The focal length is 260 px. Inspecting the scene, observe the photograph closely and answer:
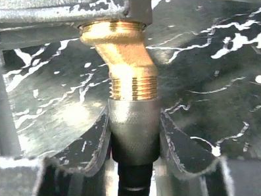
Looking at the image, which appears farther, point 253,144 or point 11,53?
point 11,53

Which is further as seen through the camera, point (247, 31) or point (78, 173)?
point (247, 31)

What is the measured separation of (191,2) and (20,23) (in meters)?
0.148

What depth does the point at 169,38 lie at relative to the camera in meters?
0.195

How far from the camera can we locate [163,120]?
11.7cm

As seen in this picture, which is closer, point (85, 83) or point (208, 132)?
point (208, 132)

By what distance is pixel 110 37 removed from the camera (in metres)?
0.089

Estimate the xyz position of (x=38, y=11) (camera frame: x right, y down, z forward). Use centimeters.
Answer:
(-2.8, -2.7, 7.9)

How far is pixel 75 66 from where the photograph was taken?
0.718 feet

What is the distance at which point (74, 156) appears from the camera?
80 millimetres

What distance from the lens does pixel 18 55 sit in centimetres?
24.0

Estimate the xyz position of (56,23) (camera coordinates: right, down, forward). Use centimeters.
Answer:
(-2.4, -2.4, 8.4)

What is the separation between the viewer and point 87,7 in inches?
3.10

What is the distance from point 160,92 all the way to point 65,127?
83 millimetres

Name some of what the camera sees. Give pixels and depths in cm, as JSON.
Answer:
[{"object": "smooth metal collar", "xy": [134, 118], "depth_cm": 10.0}, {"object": "brass threaded fitting", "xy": [123, 66], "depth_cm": 9.7}]

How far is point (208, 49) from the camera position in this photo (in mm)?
185

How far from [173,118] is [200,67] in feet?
0.139

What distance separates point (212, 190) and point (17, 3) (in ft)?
0.252
